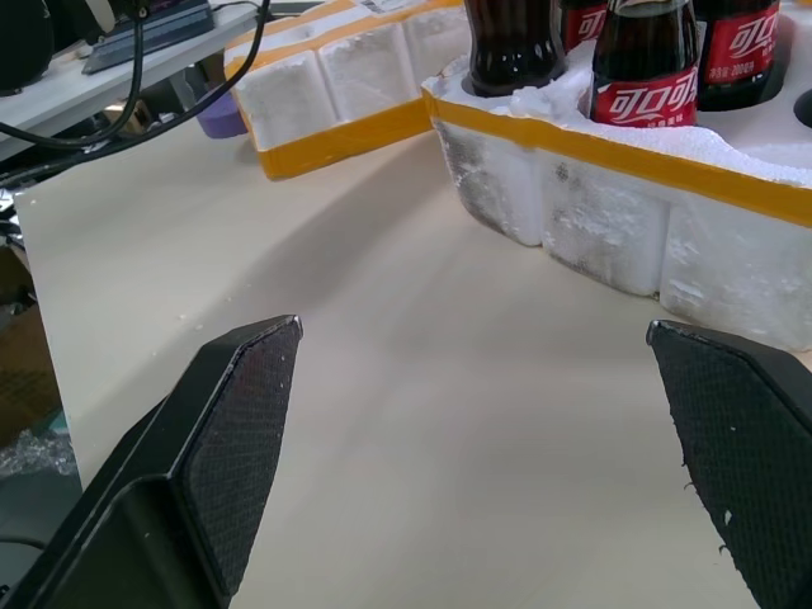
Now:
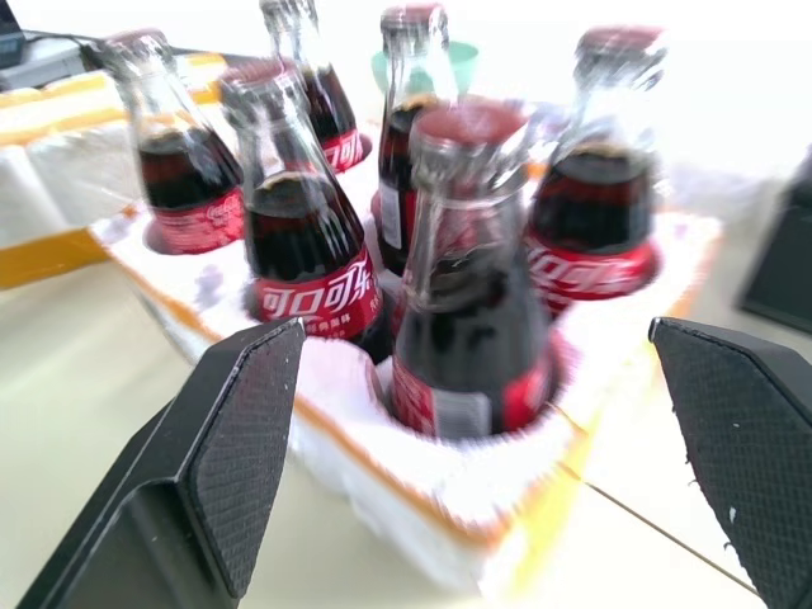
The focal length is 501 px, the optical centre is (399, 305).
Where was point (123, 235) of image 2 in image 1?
[446, 90]
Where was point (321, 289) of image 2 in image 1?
[669, 87]
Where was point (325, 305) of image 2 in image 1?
[668, 103]
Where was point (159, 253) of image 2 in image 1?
[484, 97]
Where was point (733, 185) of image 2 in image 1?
out of view
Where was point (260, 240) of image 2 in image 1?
[621, 43]
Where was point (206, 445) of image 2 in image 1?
on the gripper
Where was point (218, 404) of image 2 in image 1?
on the gripper
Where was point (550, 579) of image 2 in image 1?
out of view
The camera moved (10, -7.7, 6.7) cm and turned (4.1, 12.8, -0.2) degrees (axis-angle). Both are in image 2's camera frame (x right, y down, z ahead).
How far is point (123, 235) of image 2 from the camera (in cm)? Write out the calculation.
Match in image 1: (446, 90)
Lens distortion: small
Without the rotation = (446, 90) rotated by (-4.1, -12.8, 0.2) degrees = (334, 131)
Disparity in x = 334 - 123 = 211 px
Pixels from centre = 334 - 399 = -65 px
Depth = (focal length * move right - pixels from centre * move ahead) / disparity = (501 * 10 - (-65) * 6.7) / 211 = (5010 - (-435.5)) / 211 = 5445.5 / 211 = 25.8 cm
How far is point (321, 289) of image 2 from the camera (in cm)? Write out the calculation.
Match in image 1: (669, 87)
Lens distortion: small
Without the rotation = (669, 87) rotated by (-4.1, -12.8, 0.2) degrees = (534, 146)
Disparity in x = 534 - 321 = 213 px
Pixels from centre = 534 - 399 = 135 px
Depth = (focal length * move right - pixels from centre * move ahead) / disparity = (501 * 10 - 135 * 6.7) / 213 = (5010 - 904.5) / 213 = 4105.5 / 213 = 19.3 cm
